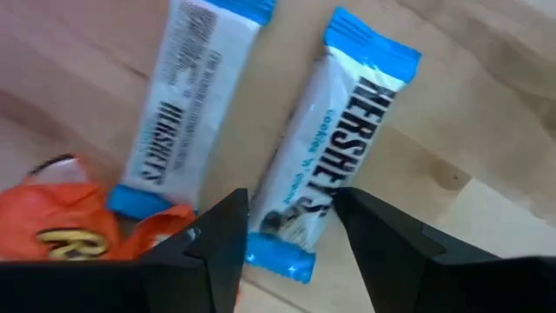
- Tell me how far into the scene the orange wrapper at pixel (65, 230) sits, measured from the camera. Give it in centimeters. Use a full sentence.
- The photo places the orange wrapper at pixel (65, 230) at a depth of 9.9 cm.
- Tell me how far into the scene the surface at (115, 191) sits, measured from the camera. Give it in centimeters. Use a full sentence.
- The photo places the surface at (115, 191) at a depth of 10.8 cm.
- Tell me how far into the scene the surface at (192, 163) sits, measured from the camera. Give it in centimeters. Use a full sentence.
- The photo places the surface at (192, 163) at a depth of 10.3 cm.
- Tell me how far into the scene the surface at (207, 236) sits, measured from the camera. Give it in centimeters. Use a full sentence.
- The photo places the surface at (207, 236) at a depth of 6.7 cm.
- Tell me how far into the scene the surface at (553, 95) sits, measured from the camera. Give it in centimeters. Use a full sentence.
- The photo places the surface at (553, 95) at a depth of 9.4 cm.
